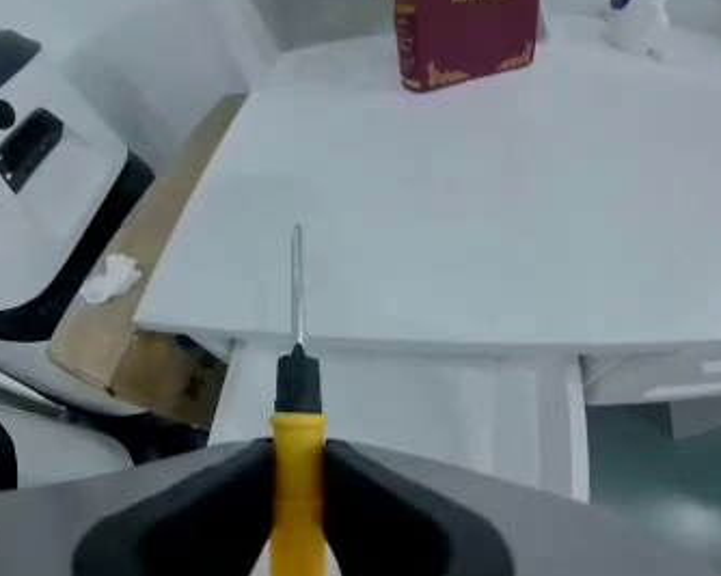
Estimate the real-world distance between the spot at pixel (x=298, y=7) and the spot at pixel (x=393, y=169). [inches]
Best guess: 19.3 inches.
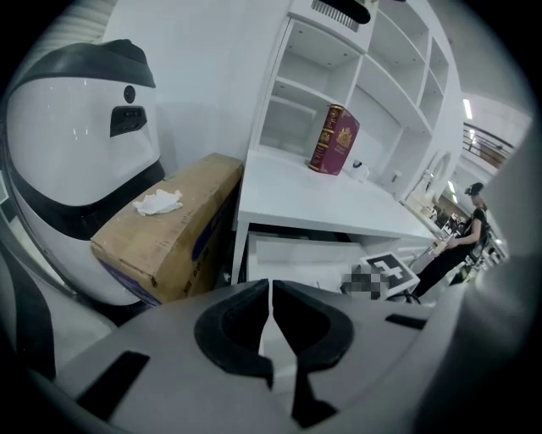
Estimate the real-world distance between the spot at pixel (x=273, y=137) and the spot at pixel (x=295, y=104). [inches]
Best guess: 8.2 inches.
